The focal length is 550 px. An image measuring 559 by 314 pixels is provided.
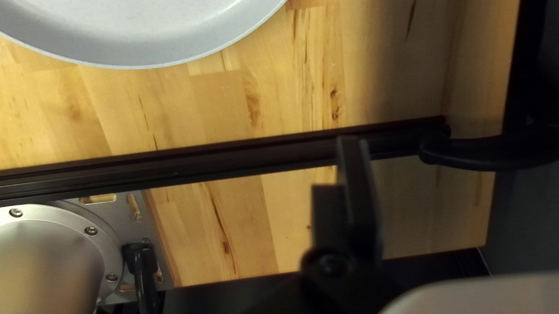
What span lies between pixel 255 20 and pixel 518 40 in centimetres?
18.6

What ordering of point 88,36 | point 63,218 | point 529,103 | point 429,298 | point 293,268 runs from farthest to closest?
point 293,268
point 63,218
point 529,103
point 88,36
point 429,298

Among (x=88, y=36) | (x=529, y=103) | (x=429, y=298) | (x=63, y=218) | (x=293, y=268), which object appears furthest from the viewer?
(x=293, y=268)

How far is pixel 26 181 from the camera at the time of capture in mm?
416

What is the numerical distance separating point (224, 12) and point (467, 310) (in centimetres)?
30.1

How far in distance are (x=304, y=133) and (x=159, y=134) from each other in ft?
0.35

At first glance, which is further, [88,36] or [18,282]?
[18,282]

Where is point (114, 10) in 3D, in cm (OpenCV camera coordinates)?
(-10.2, -9.1, 34.5)

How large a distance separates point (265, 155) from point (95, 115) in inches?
4.87

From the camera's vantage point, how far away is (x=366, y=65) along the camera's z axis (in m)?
0.38

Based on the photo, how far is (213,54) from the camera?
368 mm

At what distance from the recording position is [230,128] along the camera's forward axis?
0.41m

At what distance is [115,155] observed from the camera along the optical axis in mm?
414

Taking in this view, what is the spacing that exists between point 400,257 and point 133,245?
0.24 metres

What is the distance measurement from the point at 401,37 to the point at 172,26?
5.95 inches

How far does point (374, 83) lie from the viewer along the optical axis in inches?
15.28

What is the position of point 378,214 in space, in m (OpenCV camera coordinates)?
(0.020, 0.012, 0.112)

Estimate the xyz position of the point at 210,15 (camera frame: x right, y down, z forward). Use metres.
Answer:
(-0.043, -0.089, 0.349)

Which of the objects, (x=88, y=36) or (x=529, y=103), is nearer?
(x=88, y=36)

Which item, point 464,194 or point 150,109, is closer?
point 150,109

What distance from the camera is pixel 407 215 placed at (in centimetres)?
46.7

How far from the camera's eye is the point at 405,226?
18.67 inches

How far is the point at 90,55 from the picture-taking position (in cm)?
34.2
